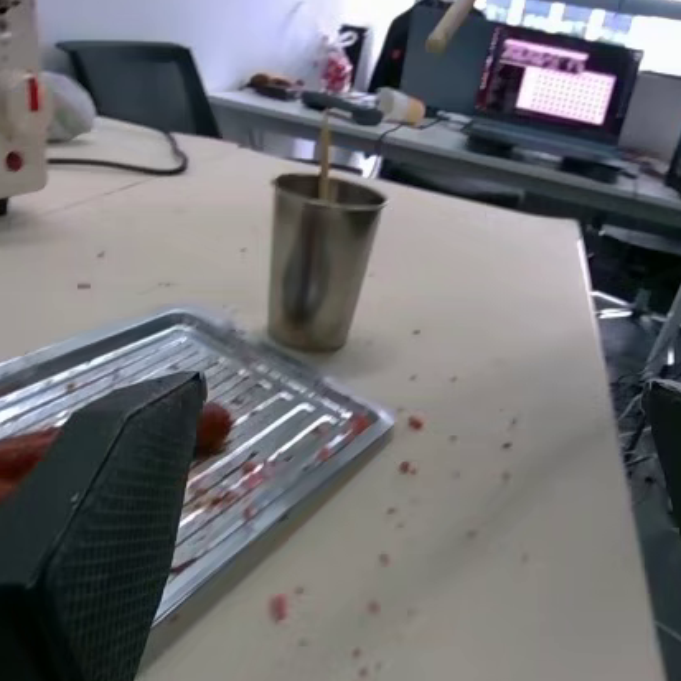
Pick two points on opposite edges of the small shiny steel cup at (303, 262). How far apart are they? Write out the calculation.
Actual span ≈ 5.3 cm
Endpoints: (270, 261), (366, 265)
Span in pixels = √((366 − 270)² + (265 − 261)²) = 96 px
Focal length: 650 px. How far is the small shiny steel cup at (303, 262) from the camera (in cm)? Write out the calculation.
Depth = focal length × actual span / span in pixels = 650 × 5.3 / 96 = 35.9 cm
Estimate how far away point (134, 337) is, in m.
0.326
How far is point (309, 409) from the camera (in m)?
0.306
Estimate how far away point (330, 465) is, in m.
0.261
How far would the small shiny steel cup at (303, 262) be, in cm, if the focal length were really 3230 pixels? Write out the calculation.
Depth = focal length × actual span / span in pixels = 3230 × 5.3 / 96 = 178.3 cm
